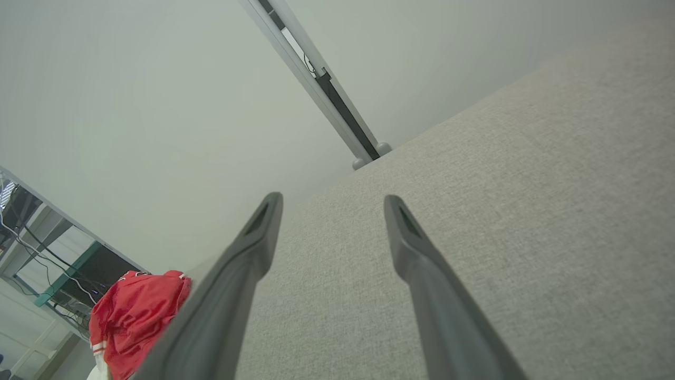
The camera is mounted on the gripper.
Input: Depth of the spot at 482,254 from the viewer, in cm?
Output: 19.4 cm
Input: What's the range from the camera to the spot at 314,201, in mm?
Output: 459 mm
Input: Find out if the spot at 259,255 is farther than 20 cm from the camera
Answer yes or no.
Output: no
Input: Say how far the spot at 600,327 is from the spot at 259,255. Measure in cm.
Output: 17.0 cm
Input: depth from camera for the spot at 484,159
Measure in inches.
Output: 10.4 in
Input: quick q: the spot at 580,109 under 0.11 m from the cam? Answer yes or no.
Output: no
